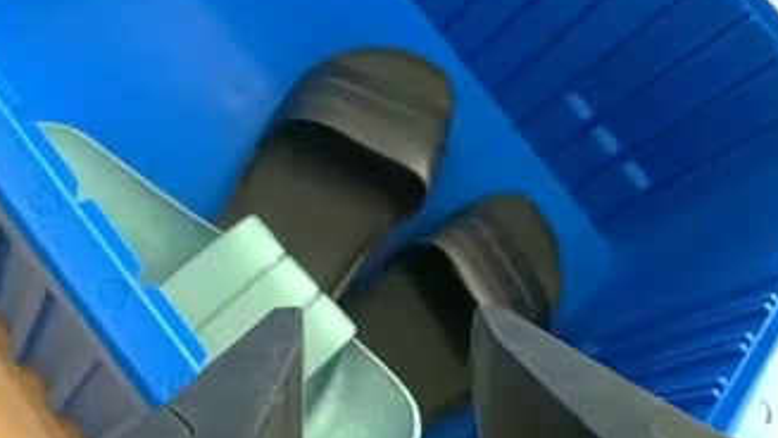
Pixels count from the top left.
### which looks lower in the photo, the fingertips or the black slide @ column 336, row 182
the fingertips

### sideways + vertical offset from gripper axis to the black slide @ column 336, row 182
left: 0.4 centimeters, down: 9.6 centimeters

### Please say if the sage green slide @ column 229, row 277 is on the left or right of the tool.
left

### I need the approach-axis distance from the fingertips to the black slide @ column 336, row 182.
approximately 35.3 centimeters

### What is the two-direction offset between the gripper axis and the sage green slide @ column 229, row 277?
left: 5.3 centimeters, down: 9.5 centimeters

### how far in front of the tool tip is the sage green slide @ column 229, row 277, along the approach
approximately 21.8 centimeters

